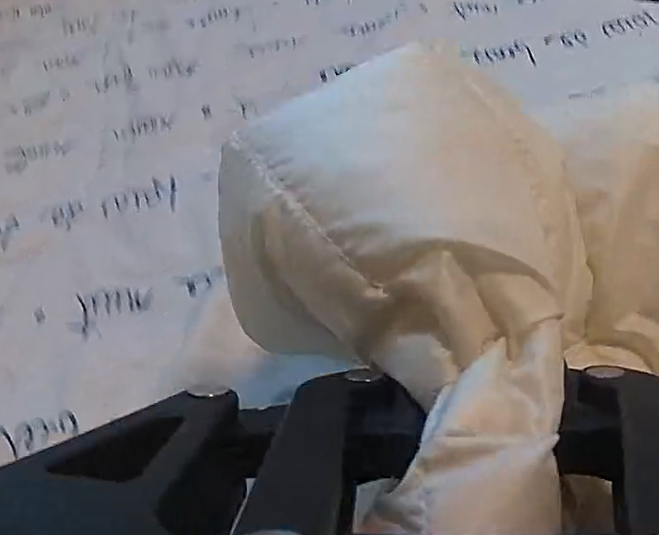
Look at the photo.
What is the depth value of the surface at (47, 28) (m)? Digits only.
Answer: 0.511
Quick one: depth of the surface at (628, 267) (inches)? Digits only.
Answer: 6.1
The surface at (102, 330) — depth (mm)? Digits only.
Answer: 254
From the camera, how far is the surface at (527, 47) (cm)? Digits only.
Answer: 36.4
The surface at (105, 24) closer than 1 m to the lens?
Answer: yes
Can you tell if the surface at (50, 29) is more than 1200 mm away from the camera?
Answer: no
